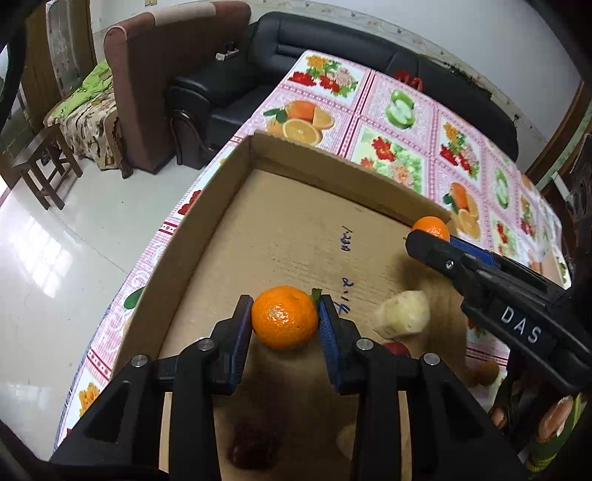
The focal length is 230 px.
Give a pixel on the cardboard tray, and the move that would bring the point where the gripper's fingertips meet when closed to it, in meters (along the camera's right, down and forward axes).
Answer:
(229,162), offset (-0.041, -0.095, 0.030)

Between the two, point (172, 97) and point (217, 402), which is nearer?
point (217, 402)

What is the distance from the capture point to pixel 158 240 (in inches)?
6.38

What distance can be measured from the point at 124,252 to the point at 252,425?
113.9cm

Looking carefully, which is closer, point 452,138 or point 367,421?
point 367,421

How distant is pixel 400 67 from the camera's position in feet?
2.690

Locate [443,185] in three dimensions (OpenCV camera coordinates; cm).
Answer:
(21.2, -7.7, 24.5)

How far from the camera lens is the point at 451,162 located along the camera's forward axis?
0.859ft

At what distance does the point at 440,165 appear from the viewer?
0.842 ft

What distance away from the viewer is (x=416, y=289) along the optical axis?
0.557 ft

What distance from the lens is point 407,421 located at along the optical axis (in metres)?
0.113

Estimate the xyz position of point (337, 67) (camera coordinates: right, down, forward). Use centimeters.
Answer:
(8.3, -27.4, 27.3)

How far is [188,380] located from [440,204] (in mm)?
295

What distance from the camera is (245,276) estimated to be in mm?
153

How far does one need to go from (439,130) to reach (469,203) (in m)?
0.126

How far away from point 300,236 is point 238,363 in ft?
0.376

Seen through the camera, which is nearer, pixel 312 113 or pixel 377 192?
pixel 377 192

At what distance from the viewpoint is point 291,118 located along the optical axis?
244mm
